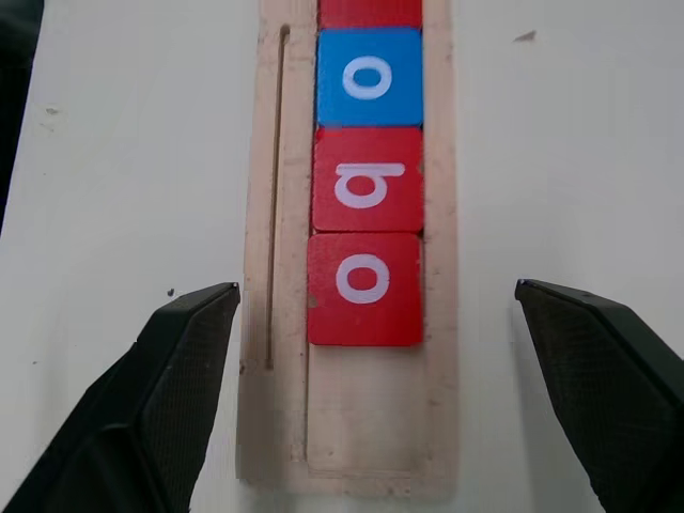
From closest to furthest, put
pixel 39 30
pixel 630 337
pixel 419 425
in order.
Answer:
pixel 630 337
pixel 419 425
pixel 39 30

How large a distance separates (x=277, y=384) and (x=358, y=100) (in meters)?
0.08

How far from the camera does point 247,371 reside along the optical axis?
117mm

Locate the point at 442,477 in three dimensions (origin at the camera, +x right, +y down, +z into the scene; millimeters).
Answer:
(29, 60, 115)

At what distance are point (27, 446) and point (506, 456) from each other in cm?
14.5

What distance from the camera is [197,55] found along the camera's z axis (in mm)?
144

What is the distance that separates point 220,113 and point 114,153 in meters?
0.04

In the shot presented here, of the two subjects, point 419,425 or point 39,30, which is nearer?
point 419,425

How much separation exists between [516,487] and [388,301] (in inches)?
2.51

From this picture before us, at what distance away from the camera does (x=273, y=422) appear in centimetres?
11.4

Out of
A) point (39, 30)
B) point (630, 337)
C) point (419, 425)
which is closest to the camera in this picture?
point (630, 337)

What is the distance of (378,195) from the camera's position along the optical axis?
11.8 centimetres

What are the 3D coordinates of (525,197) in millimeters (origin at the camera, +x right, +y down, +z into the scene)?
(58, -19, 129)

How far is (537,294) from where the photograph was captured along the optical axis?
0.10 metres

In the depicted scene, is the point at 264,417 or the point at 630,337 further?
the point at 264,417

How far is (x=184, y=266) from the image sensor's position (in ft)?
0.43

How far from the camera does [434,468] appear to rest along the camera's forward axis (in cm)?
11.4

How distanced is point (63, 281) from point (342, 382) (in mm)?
98

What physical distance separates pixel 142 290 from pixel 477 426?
0.356ft

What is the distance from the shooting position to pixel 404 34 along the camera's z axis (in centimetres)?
12.6

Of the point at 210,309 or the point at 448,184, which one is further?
the point at 448,184

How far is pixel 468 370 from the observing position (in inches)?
4.71

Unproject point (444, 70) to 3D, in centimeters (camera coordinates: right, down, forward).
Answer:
(3.3, -5.8, 12.9)
